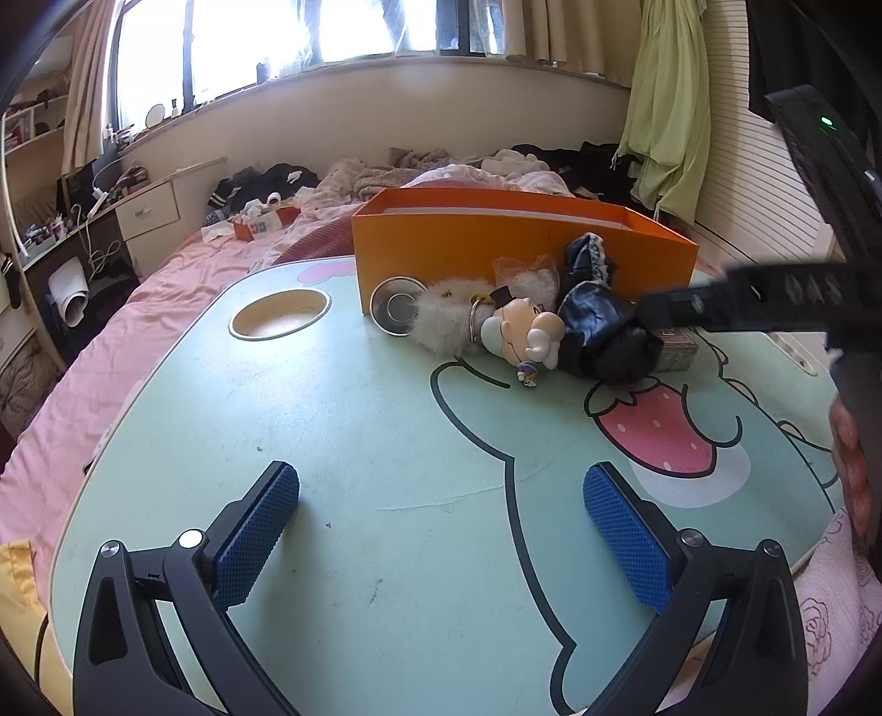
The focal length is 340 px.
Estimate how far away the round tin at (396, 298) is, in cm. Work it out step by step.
True span ≈ 3.6 cm
Edge pixels: (385, 332), (404, 276)
Span in the image = √((404 - 385)² + (332 - 276)²) = 59 px
Depth = focal length · true span / span in the image = 340 · 3.6 / 59 = 20.7 cm
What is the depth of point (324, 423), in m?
0.140
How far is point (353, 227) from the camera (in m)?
0.183
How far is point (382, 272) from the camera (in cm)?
20.0
